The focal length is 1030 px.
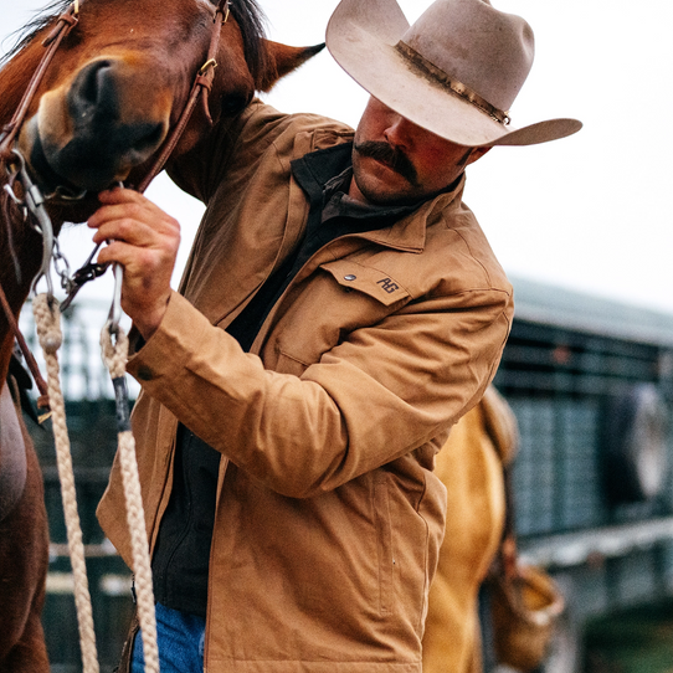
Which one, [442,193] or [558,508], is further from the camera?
[558,508]

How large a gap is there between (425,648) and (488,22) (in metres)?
2.65

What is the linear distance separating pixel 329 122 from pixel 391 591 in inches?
36.4

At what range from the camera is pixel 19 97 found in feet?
5.65

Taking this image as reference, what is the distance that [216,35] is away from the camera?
5.45ft

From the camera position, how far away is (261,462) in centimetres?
145

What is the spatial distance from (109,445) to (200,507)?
2.87m

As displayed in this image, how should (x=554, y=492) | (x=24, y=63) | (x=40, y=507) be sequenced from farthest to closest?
(x=554, y=492)
(x=40, y=507)
(x=24, y=63)

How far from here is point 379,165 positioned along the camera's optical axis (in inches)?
67.7

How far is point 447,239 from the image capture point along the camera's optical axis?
5.64 ft

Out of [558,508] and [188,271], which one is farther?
[558,508]

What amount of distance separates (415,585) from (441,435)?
275mm

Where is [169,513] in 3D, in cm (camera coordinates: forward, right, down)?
(177, -29, 30)

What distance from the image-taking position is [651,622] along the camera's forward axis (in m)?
9.75

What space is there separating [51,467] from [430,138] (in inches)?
130

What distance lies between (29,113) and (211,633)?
828 millimetres

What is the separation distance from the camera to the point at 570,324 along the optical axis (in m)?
7.20

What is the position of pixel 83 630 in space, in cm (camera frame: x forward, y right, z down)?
(131, -32, 38)

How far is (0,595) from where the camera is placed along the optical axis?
197 cm

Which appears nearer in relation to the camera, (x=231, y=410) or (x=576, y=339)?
(x=231, y=410)

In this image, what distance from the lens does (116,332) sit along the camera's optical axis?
52.4 inches

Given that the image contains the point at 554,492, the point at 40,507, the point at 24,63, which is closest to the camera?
the point at 24,63

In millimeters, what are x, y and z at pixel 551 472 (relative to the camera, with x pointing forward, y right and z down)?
(6599, 1399, 883)
